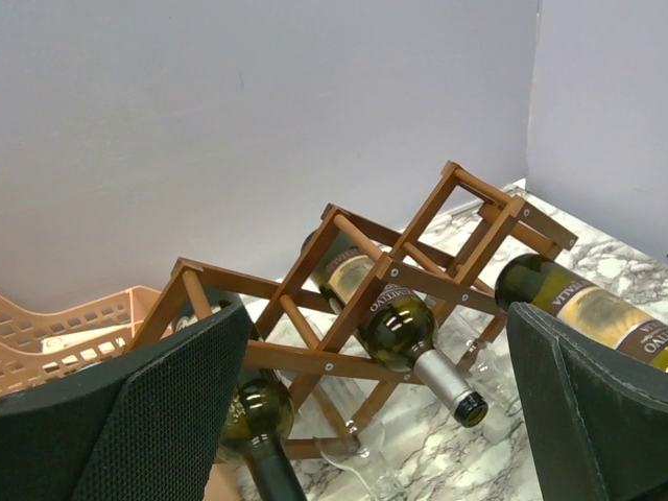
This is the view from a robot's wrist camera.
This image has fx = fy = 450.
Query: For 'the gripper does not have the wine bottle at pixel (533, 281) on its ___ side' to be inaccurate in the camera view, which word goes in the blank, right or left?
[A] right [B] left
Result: A
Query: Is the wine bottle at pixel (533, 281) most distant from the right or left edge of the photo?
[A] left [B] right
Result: A
